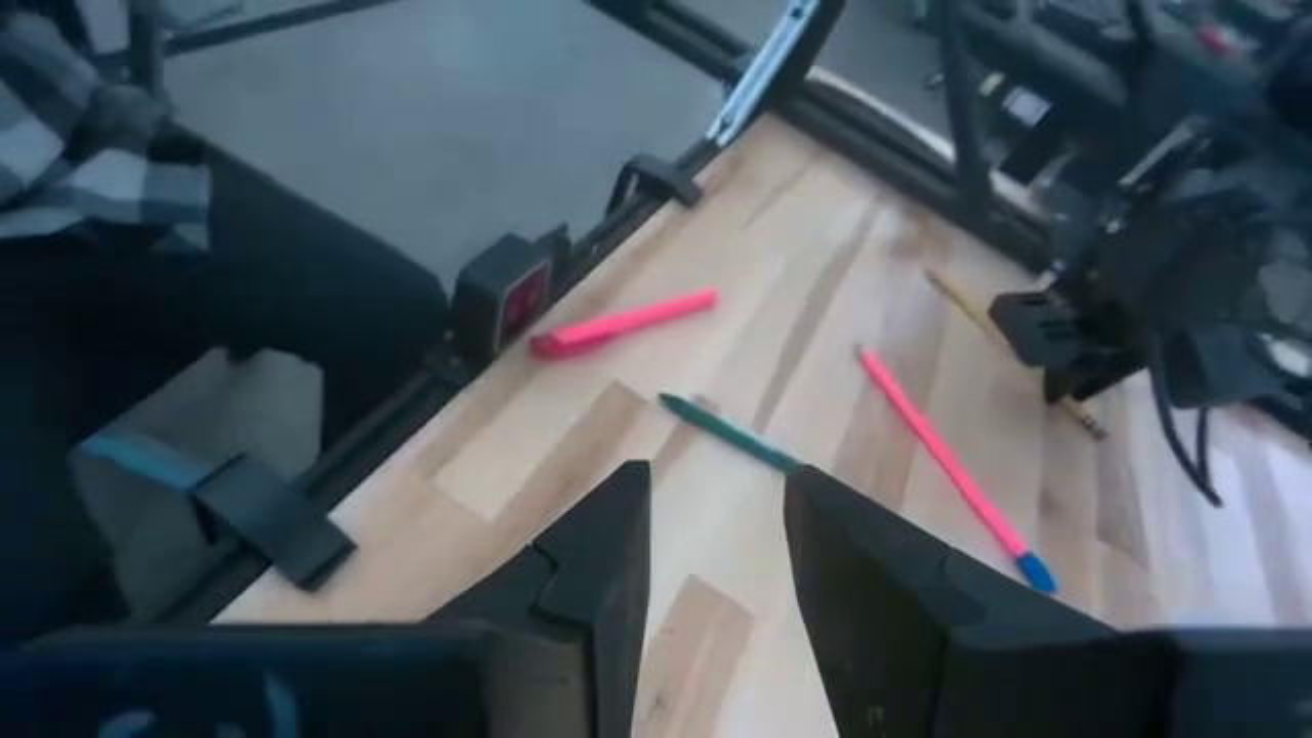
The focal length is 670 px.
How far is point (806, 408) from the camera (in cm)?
41.1
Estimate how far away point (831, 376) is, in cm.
43.8
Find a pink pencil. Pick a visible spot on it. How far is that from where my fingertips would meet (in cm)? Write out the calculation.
Where the fingertips would meet: pixel (720, 487), depth ≈ 10.9 cm
Pink pencil: pixel (1032, 566), depth ≈ 38.4 cm
Ahead = object depth - fingertip depth = 38.4 - 10.9 = 27.5 cm
Right of the fingertips ≈ 20.8 cm
Down from the fingertips ≈ 9.3 cm
Total distance = sqrt(ahead^2 + right^2 + down^2) = sqrt(27.5^2 + 20.8^2 + 9.3^2) = 35.7 cm
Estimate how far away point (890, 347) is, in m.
0.481
